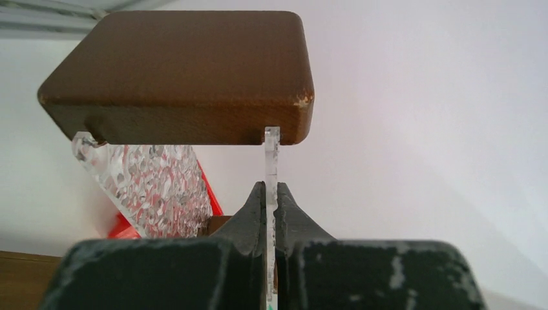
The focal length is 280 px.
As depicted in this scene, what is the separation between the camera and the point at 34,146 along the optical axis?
279 mm

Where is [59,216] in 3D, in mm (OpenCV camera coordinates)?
(-221, 62, 282)

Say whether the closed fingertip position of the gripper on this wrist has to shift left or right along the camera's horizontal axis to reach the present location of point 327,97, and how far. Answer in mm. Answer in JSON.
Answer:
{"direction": "right", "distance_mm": 110}

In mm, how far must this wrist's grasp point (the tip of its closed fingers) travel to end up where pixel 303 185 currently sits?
519

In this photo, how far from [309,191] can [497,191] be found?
0.433m

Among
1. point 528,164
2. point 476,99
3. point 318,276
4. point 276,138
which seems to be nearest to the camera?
point 318,276

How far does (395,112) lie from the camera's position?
0.584 m

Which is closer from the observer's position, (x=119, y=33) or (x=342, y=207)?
(x=119, y=33)

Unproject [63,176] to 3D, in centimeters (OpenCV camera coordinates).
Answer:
(-23.2, 2.2, 30.0)

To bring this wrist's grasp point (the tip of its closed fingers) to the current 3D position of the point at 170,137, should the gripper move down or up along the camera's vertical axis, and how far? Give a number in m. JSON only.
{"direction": "up", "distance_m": 0.024}

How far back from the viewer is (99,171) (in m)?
0.096

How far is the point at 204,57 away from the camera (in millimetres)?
92

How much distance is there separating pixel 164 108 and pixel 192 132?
0.039 ft

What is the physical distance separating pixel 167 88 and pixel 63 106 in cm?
3.0

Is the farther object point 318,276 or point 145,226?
point 145,226

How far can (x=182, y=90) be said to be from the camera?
0.082 metres

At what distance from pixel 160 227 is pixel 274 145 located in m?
0.099

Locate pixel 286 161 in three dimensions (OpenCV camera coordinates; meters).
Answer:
(0.026, 0.013, 0.640)

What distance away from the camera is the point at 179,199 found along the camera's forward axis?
0.176 meters

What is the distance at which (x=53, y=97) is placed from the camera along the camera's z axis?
79mm

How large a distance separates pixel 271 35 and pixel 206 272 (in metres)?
0.090

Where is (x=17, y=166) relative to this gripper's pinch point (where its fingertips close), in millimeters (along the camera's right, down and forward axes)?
(-240, -8, 108)

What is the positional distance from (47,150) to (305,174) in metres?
0.479

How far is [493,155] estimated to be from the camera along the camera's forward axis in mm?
599

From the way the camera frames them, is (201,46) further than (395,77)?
No

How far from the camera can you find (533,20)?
49.7 cm

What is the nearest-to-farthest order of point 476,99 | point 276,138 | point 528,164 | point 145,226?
point 276,138 < point 145,226 < point 476,99 < point 528,164
